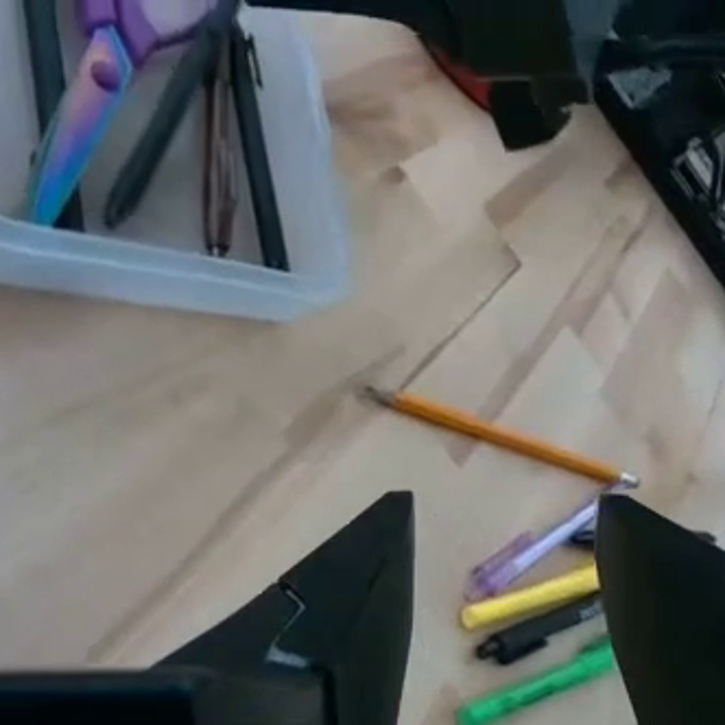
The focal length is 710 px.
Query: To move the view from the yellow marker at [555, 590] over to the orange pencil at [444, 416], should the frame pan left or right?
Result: left
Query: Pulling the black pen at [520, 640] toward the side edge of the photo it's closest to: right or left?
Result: right
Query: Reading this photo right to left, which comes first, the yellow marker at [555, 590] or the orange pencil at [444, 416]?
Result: the yellow marker
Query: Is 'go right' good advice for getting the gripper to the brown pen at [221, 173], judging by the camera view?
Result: no
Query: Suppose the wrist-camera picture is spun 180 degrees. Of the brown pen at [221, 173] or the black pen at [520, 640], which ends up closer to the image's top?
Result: the black pen
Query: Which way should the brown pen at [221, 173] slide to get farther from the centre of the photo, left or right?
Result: left
